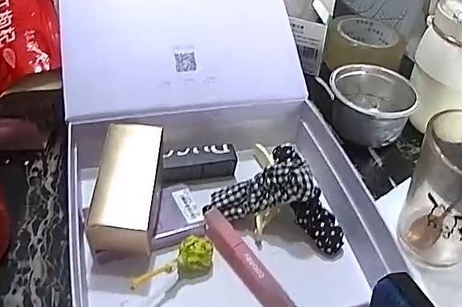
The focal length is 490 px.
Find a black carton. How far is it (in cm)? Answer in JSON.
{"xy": [196, 159], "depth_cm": 42.7}
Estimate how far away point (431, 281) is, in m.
0.342
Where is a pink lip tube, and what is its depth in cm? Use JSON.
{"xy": [252, 265], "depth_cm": 34.7}
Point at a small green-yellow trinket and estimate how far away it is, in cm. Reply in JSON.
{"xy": [192, 257], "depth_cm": 35.1}
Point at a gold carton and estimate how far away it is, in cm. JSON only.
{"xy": [124, 190], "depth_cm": 35.7}
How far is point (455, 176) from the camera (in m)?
0.293
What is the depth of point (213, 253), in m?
0.357
